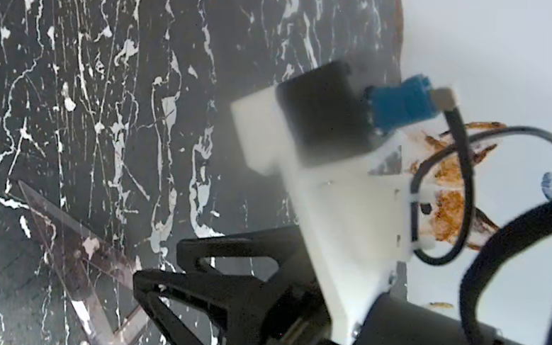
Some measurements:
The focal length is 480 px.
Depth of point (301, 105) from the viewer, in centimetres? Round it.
17
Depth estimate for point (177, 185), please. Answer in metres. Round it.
0.30
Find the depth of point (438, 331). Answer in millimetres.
207
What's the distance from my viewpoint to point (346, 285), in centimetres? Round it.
19
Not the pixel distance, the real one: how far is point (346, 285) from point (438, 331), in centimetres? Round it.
4
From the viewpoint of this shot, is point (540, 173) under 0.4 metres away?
No.
